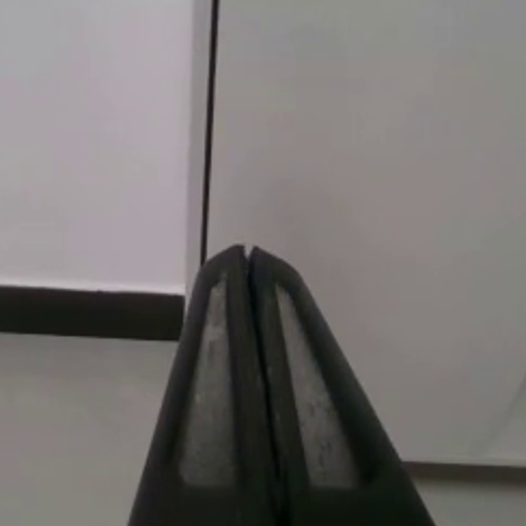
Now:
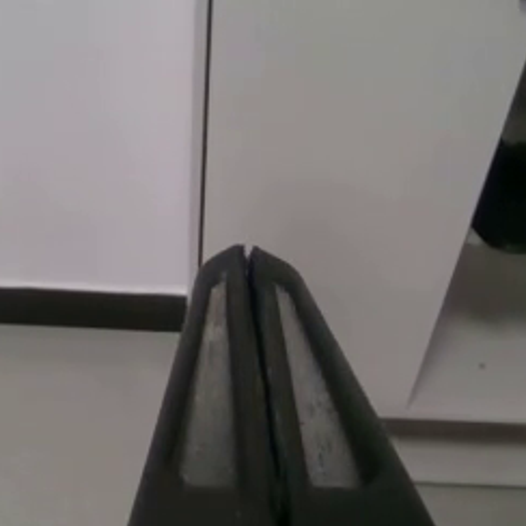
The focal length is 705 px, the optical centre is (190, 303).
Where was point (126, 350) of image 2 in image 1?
[106, 365]
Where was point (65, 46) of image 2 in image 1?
out of view
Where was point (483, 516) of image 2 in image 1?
out of view
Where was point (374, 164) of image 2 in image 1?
[487, 81]
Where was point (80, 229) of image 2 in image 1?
[46, 209]
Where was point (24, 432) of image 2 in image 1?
out of view
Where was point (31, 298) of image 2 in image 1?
out of view
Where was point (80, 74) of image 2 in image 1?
out of view
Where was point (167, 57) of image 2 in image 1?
out of view
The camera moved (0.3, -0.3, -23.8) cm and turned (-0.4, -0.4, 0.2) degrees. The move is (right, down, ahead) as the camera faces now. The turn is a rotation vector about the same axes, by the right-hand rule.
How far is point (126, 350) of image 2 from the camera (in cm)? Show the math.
In image 1: (106, 365)
Lens distortion: small
Corrected for the turn = (106, 365) rotated by (0.4, 0.4, -0.2) degrees = (111, 360)
Disparity in x = 111 - 126 = -15 px
Pixels from centre = 111 - 190 = -79 px
Depth = (focal length * move right - pixels from centre * move ahead) / disparity = (705 * 0.3 - (-79) * (-23.8)) / (-15) = (211.5 - 1880.2) / (-15) = -1668.7 / (-15) = 111.2 cm
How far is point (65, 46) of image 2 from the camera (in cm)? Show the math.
In image 1: out of view, so can't triangulate
Depth: about 84.8 cm
